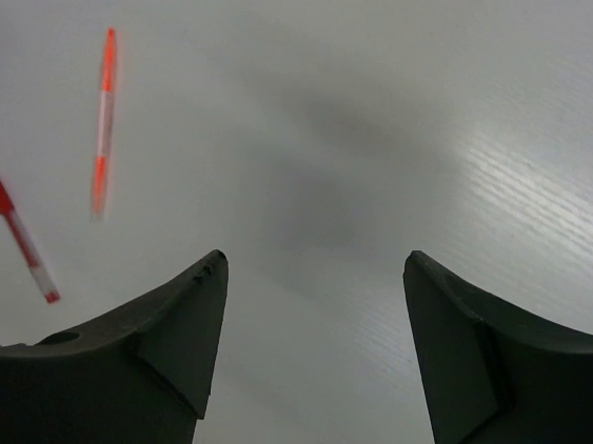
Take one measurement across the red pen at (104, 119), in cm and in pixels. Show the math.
True span ≈ 14.3 cm
Endpoints: (97, 219), (112, 28)
Span in pixels = √((112 − 97)² + (219 − 28)²) = 192 px
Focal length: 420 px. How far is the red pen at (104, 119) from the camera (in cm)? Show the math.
Depth = focal length × true span / span in pixels = 420 × 14.3 / 192 = 31.3 cm
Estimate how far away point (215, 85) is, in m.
0.28
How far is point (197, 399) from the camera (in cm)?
11.0
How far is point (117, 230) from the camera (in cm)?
31.6
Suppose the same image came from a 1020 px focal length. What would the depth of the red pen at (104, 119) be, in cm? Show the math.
Depth = focal length × true span / span in pixels = 1020 × 14.3 / 192 = 76.0 cm
